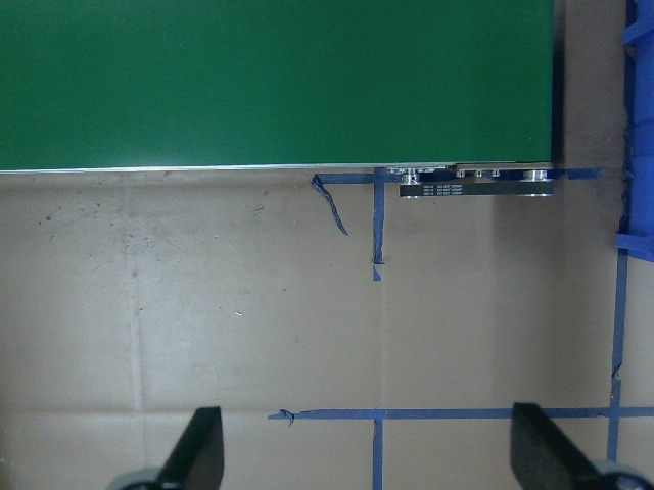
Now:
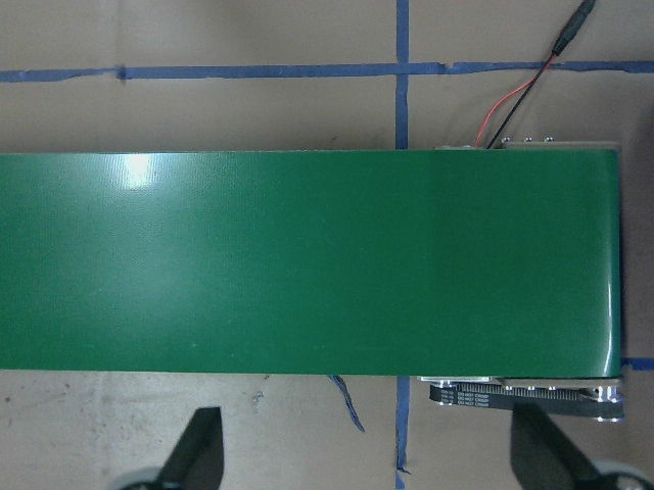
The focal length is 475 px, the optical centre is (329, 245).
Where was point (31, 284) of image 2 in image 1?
[67, 98]
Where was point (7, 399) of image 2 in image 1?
[48, 218]
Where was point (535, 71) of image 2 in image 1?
out of view
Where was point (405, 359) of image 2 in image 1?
[378, 151]
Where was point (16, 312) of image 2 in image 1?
[57, 122]
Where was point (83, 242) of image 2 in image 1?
[108, 61]
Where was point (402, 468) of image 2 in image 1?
[378, 262]
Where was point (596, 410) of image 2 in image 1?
[530, 189]
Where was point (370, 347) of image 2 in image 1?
[349, 142]
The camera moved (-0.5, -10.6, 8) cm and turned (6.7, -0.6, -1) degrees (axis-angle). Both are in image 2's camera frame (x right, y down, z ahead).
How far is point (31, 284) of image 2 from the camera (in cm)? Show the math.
Match in image 1: (67, 98)
Lens distortion: small
Without the rotation = (67, 98) rotated by (-6.7, 0.6, 1) degrees = (83, 153)
Parallax in y = 153 - 284 = -131 px
Pixels from centre = 153 - 245 = -92 px
Depth = (focal length * move down - pixels from centre * move ahead) / parallax = (475 * (-10.6) - (-92) * 8) / (-131) = (-5035 - (-736)) / (-131) = -4299 / (-131) = 32.8 cm
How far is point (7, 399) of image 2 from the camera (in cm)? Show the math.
Match in image 1: (48, 218)
Lens distortion: small
Without the rotation = (48, 218) rotated by (-6.7, 0.6, 1) degrees = (55, 269)
Parallax in y = 269 - 399 = -130 px
Pixels from centre = 269 - 245 = 24 px
Depth = (focal length * move down - pixels from centre * move ahead) / parallax = (475 * (-10.6) - 24 * 8) / (-130) = (-5035 - 192) / (-130) = -5227 / (-130) = 40.2 cm
